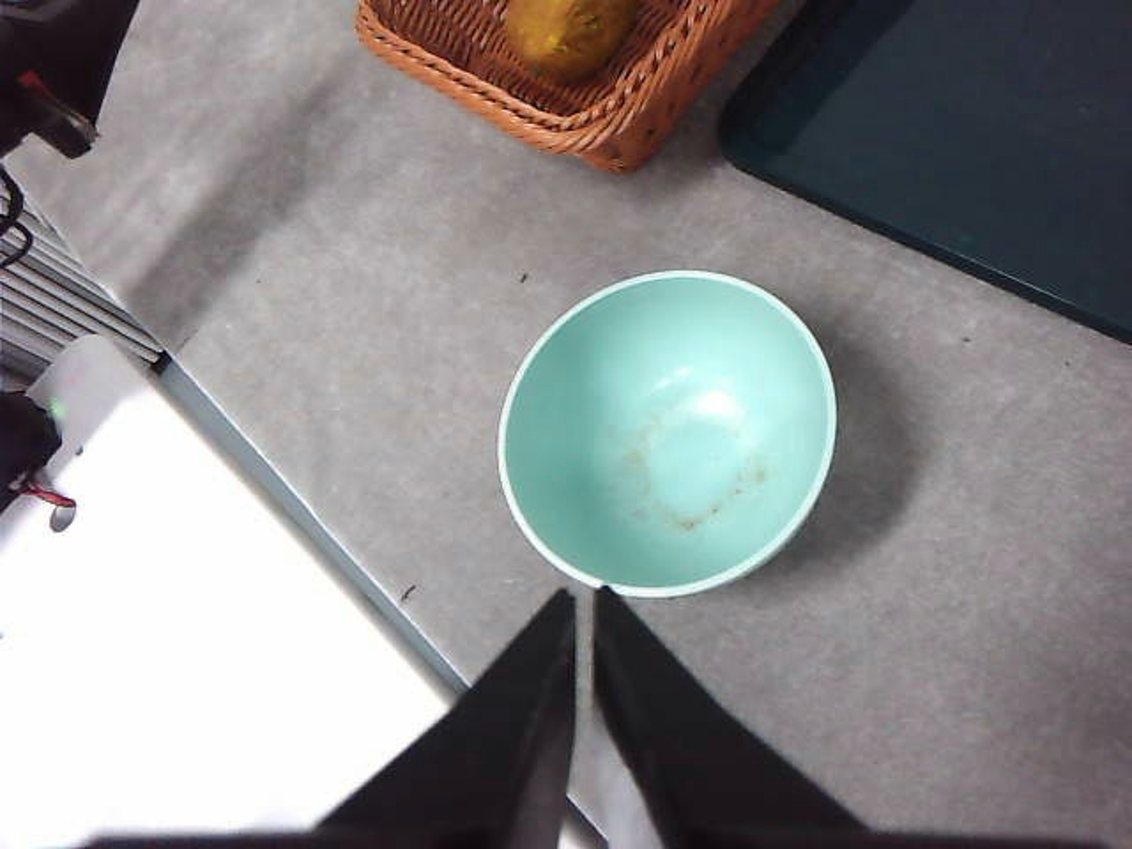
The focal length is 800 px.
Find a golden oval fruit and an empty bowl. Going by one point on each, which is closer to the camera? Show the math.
Golden oval fruit: at (566, 30), depth ≈ 37.8 cm
Empty bowl: at (667, 432), depth ≈ 33.2 cm
Depths: 33.2 < 37.8
Closer to the camera: empty bowl
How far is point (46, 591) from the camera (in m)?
0.43
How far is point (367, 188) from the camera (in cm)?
45.2
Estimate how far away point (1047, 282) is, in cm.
29.3
